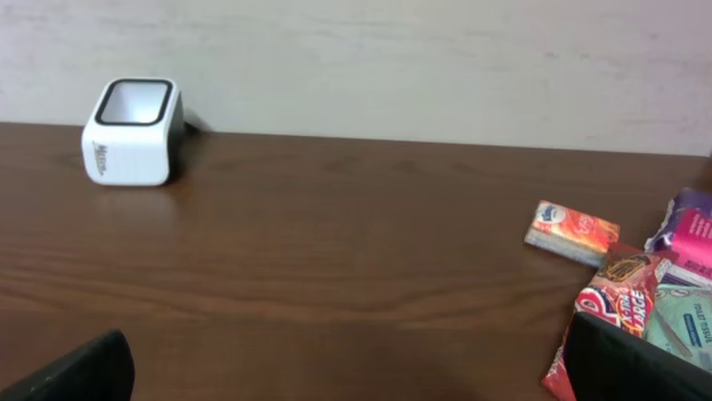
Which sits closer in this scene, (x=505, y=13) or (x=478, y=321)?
(x=478, y=321)

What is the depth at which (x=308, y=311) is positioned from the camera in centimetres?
32.7

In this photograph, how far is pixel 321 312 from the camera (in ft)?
1.074

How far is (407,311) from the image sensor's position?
336mm

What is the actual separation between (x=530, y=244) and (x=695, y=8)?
374 mm

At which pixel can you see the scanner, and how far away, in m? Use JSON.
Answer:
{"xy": [133, 131], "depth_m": 0.422}

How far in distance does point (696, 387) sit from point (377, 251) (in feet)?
1.099

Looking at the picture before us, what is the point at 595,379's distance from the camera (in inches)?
3.41

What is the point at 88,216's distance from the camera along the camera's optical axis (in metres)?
0.405

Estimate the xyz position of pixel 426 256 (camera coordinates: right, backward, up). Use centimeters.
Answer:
(6.4, -39.5, -5.1)

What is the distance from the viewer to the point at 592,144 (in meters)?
0.621

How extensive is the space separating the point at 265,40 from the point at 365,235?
27.8 cm

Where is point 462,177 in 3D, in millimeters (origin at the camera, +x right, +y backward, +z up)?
(129, -532, 27)

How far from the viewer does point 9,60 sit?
52.3cm

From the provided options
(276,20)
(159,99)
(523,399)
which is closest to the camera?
(523,399)

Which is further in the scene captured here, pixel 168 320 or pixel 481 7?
pixel 481 7

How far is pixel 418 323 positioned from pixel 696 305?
0.656ft

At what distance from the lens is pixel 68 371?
0.073 meters
